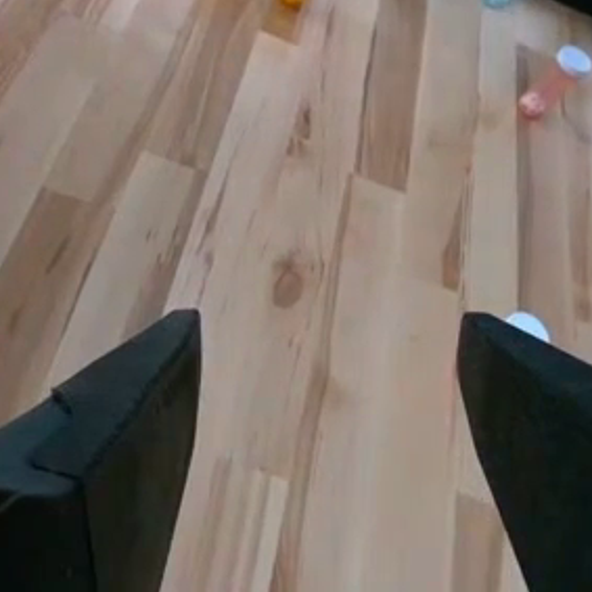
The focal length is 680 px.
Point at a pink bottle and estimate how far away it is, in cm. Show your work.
Location: (572, 67)
Opposite edges: (523, 113), (584, 52)
Size in pixels = √((584 - 523)² + (113 - 52)²) = 86 px
Actual size ≈ 6.5 cm
Depth = focal length × actual size / size in pixels = 680 × 6.5 / 86 = 51.4 cm
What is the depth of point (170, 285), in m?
0.39
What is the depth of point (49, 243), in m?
0.37
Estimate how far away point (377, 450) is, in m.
0.37
